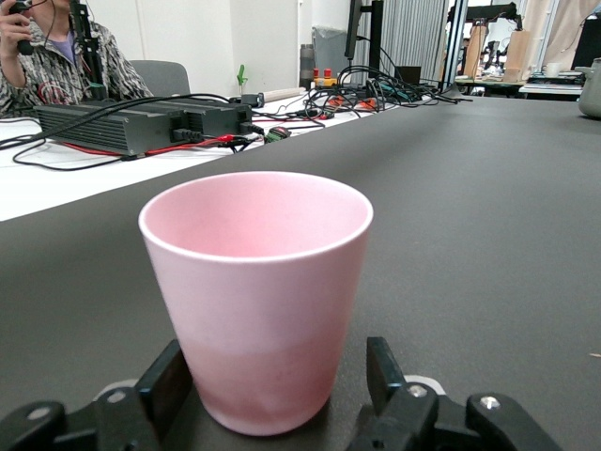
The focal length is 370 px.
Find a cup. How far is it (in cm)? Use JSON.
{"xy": [278, 321], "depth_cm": 10.1}
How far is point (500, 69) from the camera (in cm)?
292.1
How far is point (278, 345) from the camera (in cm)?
10.6
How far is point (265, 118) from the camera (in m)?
0.894
